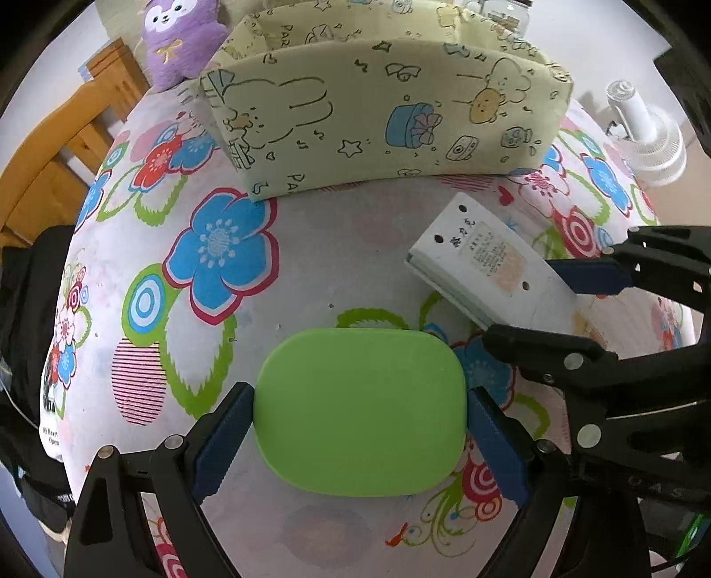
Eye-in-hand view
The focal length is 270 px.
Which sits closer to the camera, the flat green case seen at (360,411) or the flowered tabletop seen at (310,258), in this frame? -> The flat green case.
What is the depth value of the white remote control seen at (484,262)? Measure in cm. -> ~10.6cm.
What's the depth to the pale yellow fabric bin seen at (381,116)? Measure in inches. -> ~4.2in.
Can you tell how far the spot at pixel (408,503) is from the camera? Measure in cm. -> ~11.3cm.
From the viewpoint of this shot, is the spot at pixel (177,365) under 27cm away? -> Yes.
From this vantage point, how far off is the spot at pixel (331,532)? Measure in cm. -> ~10.9cm.
